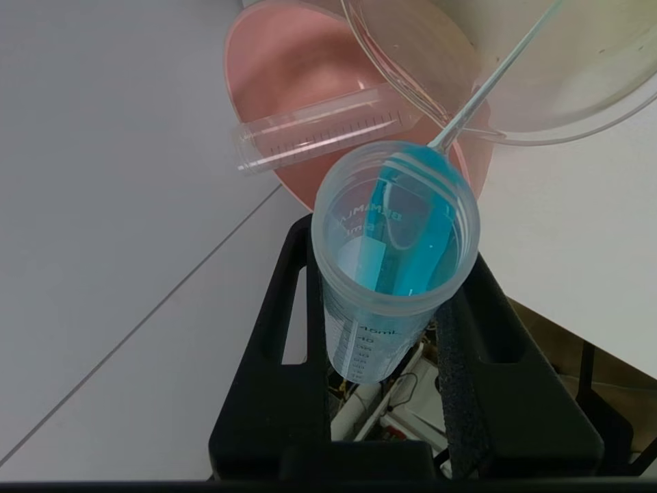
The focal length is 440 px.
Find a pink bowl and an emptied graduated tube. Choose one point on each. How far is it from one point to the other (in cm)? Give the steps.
Pink bowl: at (298, 64), depth ≈ 25.9 cm
Emptied graduated tube: at (283, 139), depth ≈ 25.2 cm
Gap in the image plane ≈ 4.7 cm
Depth gap = 25.9 - 25.2 = 0.7 cm
Total distance = √(gap in the image plane² + depth gap²) = √(4.7² + 0.7²) = 4.8 cm
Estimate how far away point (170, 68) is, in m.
0.285
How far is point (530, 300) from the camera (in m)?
0.352
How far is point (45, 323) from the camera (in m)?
0.302
